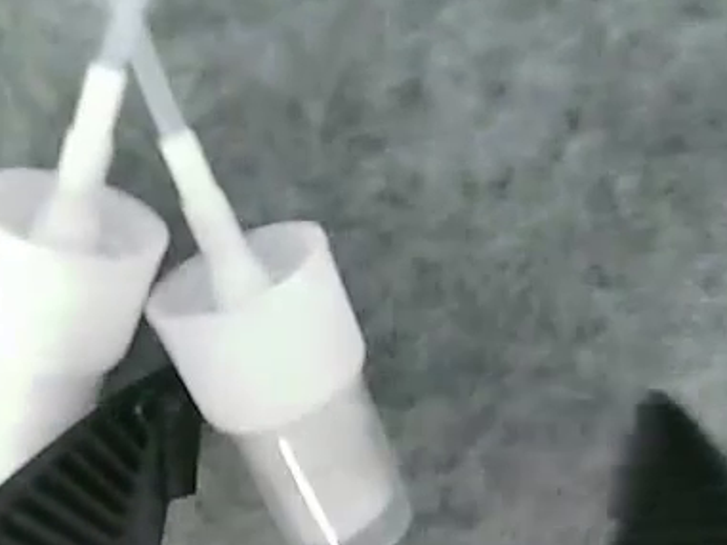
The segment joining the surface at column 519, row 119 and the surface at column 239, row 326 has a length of 5 centimeters.
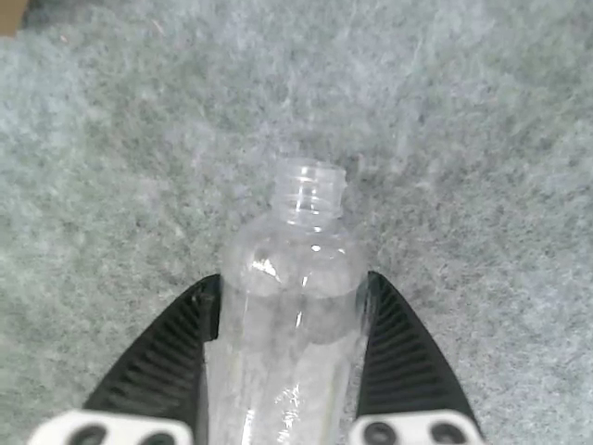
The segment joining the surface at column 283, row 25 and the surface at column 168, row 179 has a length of 5 centimeters.
